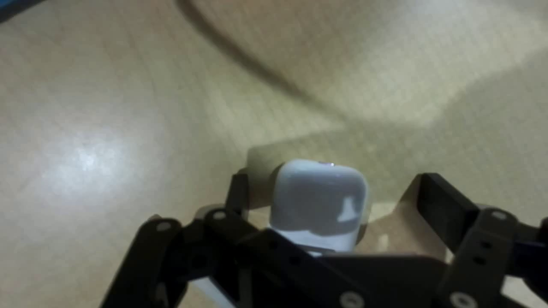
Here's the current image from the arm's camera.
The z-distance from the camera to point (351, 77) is fifteen centimetres.
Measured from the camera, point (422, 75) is fifteen centimetres away.
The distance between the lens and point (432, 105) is fifteen centimetres.
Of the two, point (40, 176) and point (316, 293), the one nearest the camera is point (316, 293).
